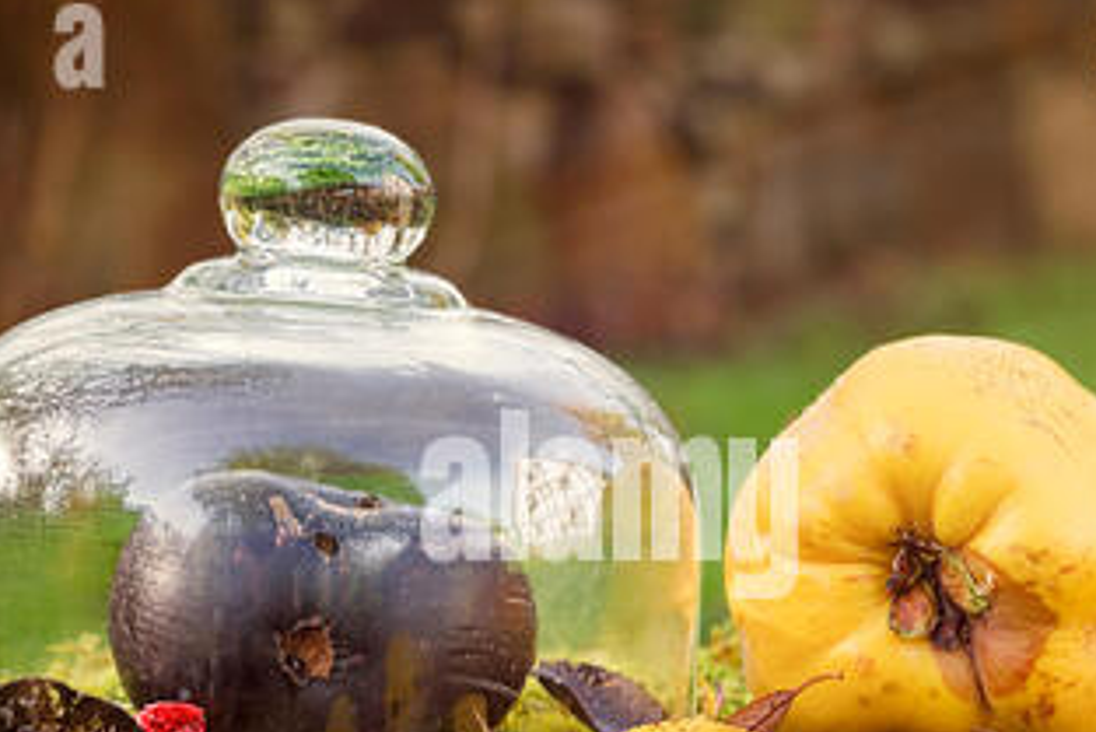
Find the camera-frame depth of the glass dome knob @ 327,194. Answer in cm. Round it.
Roughly 57 cm.
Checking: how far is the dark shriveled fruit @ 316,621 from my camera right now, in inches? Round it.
Estimated at 21 in.
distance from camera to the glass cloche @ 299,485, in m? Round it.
Roughly 0.54 m from the viewpoint.
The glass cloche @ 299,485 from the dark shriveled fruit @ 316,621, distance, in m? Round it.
Roughly 0.03 m.
